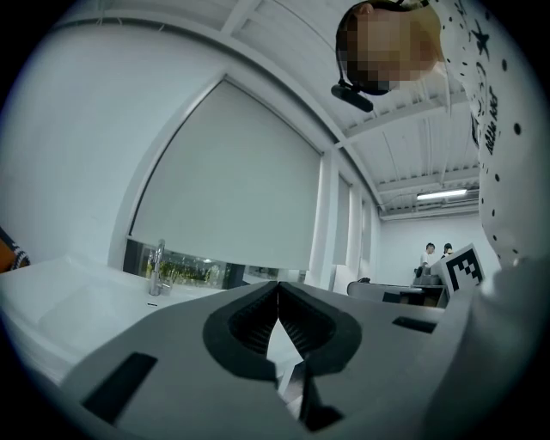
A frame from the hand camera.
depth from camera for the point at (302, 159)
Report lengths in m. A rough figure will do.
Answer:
about 1.4 m
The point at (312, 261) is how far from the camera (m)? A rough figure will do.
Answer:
about 1.4 m
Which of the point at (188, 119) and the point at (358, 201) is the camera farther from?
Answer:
the point at (358, 201)
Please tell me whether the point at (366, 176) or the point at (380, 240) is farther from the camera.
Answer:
the point at (380, 240)
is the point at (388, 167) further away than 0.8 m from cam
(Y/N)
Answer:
Y
